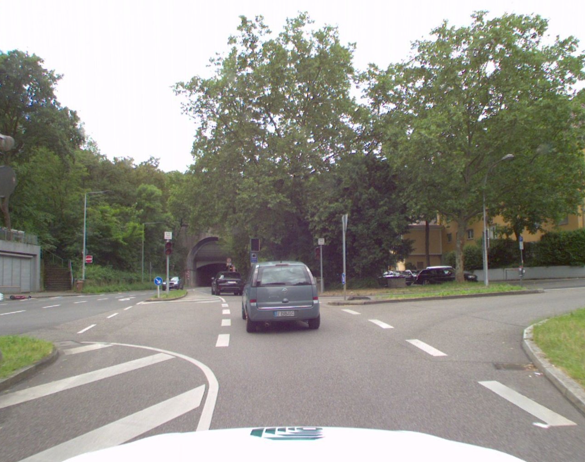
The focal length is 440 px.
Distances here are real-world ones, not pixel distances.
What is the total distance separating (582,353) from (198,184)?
138 feet

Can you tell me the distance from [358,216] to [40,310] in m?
18.5

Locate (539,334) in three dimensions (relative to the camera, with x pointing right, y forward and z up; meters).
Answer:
(4.16, 7.53, -1.75)

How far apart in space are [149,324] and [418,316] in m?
7.23

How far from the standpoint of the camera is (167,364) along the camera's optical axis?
671 cm

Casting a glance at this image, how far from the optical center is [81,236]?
40.8 meters

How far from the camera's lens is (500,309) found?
12590 mm

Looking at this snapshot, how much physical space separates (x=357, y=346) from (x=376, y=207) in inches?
817

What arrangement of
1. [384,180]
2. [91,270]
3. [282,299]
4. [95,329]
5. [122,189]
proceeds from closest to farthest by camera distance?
[282,299]
[95,329]
[384,180]
[91,270]
[122,189]

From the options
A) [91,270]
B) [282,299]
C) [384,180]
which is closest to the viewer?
[282,299]

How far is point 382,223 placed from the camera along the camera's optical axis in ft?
92.3

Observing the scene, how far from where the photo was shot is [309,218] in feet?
103

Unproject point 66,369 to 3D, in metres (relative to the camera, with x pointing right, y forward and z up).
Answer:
(-3.44, 6.51, -2.08)

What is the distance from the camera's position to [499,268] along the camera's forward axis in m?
41.4

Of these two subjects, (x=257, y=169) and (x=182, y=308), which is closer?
(x=182, y=308)

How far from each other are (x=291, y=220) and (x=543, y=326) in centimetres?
2729

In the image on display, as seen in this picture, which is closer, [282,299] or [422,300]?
[282,299]

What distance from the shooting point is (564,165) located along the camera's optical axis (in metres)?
23.6

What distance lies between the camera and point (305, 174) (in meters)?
32.5

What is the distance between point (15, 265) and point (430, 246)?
4763cm

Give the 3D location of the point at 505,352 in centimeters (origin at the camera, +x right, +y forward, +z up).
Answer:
(335, 698, -191)

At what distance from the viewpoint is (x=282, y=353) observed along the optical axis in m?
7.47

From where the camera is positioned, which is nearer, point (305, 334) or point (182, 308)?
point (305, 334)
